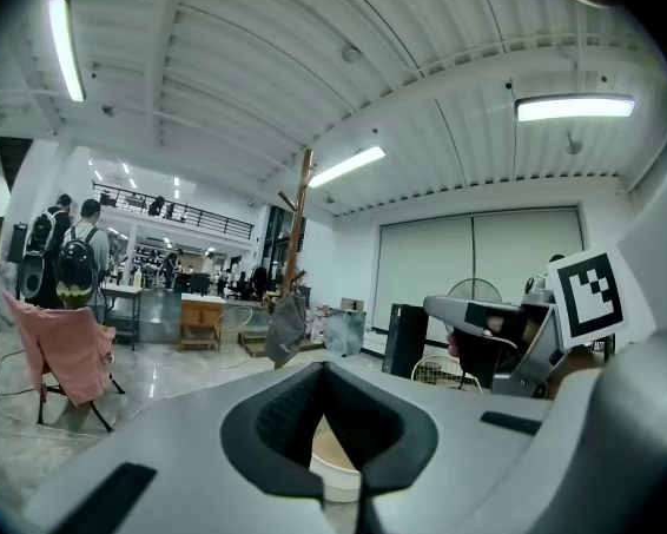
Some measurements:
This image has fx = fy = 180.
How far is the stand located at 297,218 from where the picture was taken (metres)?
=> 0.73
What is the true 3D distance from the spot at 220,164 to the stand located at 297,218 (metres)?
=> 3.22
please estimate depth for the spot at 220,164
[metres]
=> 2.69
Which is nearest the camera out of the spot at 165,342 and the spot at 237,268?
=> spot at 165,342
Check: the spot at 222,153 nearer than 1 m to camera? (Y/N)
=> N
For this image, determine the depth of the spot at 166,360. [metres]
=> 1.70
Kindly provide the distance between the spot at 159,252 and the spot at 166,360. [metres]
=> 7.53
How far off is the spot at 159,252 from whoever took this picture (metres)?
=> 6.17
